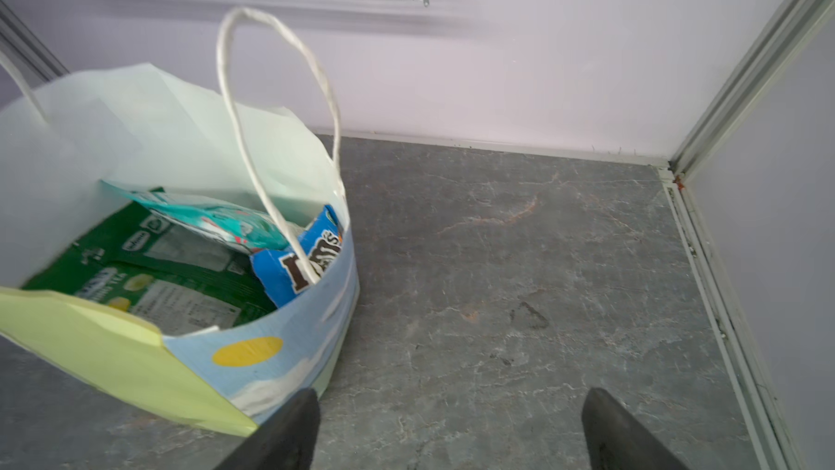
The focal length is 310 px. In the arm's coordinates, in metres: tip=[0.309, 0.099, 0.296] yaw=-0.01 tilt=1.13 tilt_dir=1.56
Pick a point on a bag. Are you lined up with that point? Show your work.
Bag: at (128, 125)
Going straight down, the gripper lands at: (448, 468)
Offset right in the picture ≈ -0.254 m
Offset up in the picture ≈ 0.190 m
Picture right, in the arm's axes = (cos(yaw), sin(yaw)) = (cos(-0.01), sin(-0.01)) = (1.000, -0.010)
Picture up, in the arm's axes = (-sin(yaw), cos(yaw)) = (0.010, 1.000)
Move = offset right × picture right + offset up × picture up = -0.254 × (1.000, -0.010) + 0.190 × (0.010, 1.000) = (-0.252, 0.193) m
Goal = tip + move = (0.309, 0.099) + (-0.252, 0.193) = (0.057, 0.292) m
Distance to move = √((-0.252)² + 0.193²) = 0.317 m
Lined up (within 0.02 m)? 0.317 ≥ 0.02, so no
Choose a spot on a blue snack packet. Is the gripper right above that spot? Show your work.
Blue snack packet: at (276, 268)
Going straight down, the gripper lands at: (448, 468)
Offset right in the picture ≈ -0.127 m
Offset up in the picture ≈ 0.101 m
Picture right, in the arm's axes = (cos(yaw), sin(yaw)) = (cos(-0.01), sin(-0.01)) = (1.000, -0.010)
Picture up, in the arm's axes = (-sin(yaw), cos(yaw)) = (0.010, 1.000)
Move = offset right × picture right + offset up × picture up = -0.127 × (1.000, -0.010) + 0.101 × (0.010, 1.000) = (-0.126, 0.102) m
Goal = tip + move = (0.309, 0.099) + (-0.126, 0.102) = (0.183, 0.201) m
Distance to move = √((-0.126)² + 0.102²) = 0.162 m
Lined up (within 0.02 m)? 0.162 ≥ 0.02, so no
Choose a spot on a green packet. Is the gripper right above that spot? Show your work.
Green packet: at (140, 266)
Going straight down, the gripper lands at: (448, 468)
Offset right in the picture ≈ -0.246 m
Offset up in the picture ≈ 0.111 m
Picture right, in the arm's axes = (cos(yaw), sin(yaw)) = (cos(-0.01), sin(-0.01)) = (1.000, -0.010)
Picture up, in the arm's axes = (-sin(yaw), cos(yaw)) = (0.010, 1.000)
Move = offset right × picture right + offset up × picture up = -0.246 × (1.000, -0.010) + 0.111 × (0.010, 1.000) = (-0.245, 0.113) m
Goal = tip + move = (0.309, 0.099) + (-0.245, 0.113) = (0.064, 0.212) m
Distance to move = √((-0.245)² + 0.113²) = 0.270 m
Lined up (within 0.02 m)? 0.270 ≥ 0.02, so no
